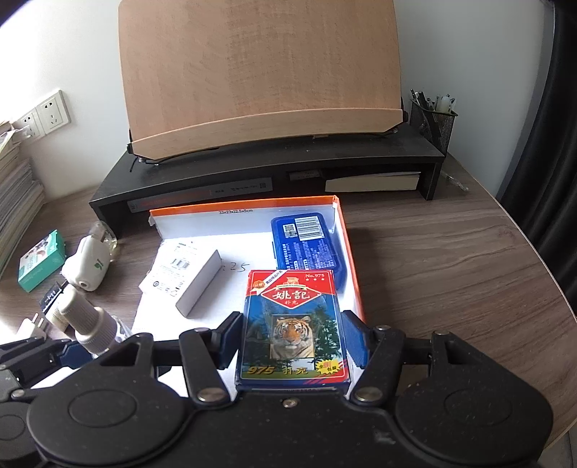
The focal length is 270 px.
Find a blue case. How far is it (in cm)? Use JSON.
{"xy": [307, 241], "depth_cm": 26.8}
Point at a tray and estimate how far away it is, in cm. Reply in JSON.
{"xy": [246, 225], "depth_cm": 31.8}
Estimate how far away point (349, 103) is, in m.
0.320
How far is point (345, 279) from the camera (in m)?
0.250
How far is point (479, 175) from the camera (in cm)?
59.3
